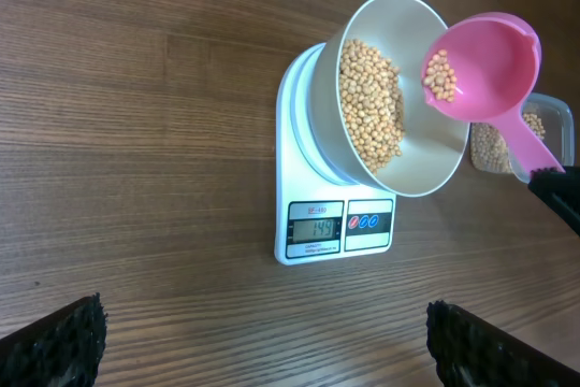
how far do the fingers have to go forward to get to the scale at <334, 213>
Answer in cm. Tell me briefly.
Estimated 23.6 centimeters.
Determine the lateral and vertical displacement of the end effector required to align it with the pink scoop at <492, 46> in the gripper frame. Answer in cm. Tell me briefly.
You'd go 15.1 centimeters to the right and 5.9 centimeters up.
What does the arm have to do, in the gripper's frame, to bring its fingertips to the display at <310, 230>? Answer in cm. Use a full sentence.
You'd move 3.5 centimeters to the right, 10.8 centimeters down and 21.9 centimeters forward.
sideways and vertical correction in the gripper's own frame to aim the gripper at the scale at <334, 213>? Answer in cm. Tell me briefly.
Go 6.0 centimeters to the right and 9.9 centimeters down.
